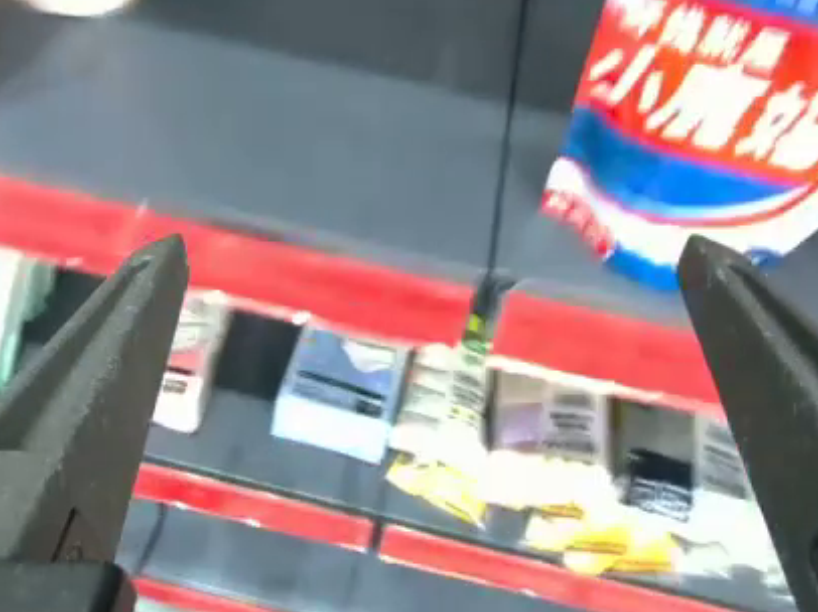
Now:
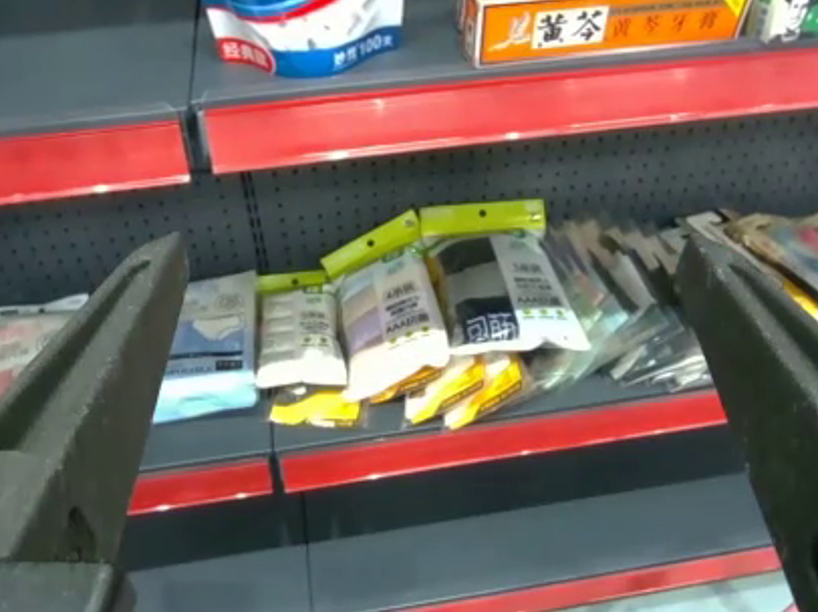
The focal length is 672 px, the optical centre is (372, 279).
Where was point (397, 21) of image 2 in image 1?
[785, 250]
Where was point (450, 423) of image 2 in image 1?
[570, 563]
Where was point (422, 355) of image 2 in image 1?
[574, 491]
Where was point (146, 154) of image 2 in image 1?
[424, 313]
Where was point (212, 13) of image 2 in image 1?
[562, 161]
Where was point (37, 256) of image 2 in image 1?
hidden
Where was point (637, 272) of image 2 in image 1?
out of view
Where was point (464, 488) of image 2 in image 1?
hidden
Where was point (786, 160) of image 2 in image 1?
out of view
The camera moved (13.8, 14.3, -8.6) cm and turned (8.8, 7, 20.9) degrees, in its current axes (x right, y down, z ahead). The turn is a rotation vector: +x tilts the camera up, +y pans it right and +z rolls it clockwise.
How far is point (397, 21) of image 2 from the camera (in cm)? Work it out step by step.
Same point in image 1: (785, 250)
Lens distortion: small
Without the rotation = (785, 250) rotated by (-8.8, -7, -20.9) degrees = (661, 229)
Shift in x = 661 - 397 = 264 px
Pixels from centre = 661 - 372 = 289 px
Depth = (focal length * move right - pixels from centre * move ahead) / shift = (672 * 13.8 - 289 * (-8.6)) / 264 = (9273.6 - (-2485.4)) / 264 = 11759 / 264 = 44.5 cm
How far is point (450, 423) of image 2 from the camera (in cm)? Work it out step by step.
Same point in image 1: (570, 563)
Lens distortion: small
Without the rotation = (570, 563) rotated by (-8.8, -7, -20.9) degrees = (605, 597)
Shift in y = 597 - 423 = 174 px
Pixels from centre = 597 - 279 = 318 px
Depth = (focal length * move down - pixels from centre * move ahead) / shift = (672 * 14.3 - 318 * (-8.6)) / 174 = (9609.6 - (-2734.8)) / 174 = 12344.4 / 174 = 70.9 cm
